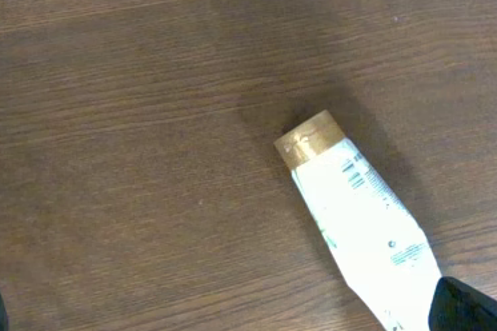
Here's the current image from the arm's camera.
- How far from the tips of my gripper is the tube at (372, 232)?
- The gap is 23.9 centimetres.
